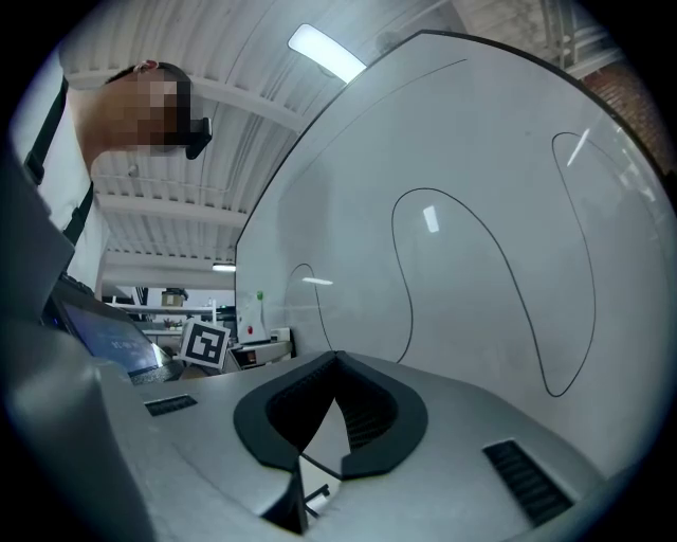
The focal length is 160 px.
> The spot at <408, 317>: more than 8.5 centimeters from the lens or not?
yes
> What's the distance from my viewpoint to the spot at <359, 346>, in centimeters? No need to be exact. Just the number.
23
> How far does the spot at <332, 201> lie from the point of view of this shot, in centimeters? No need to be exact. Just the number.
30
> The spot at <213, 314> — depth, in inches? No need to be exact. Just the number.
99
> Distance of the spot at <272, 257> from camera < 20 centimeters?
no
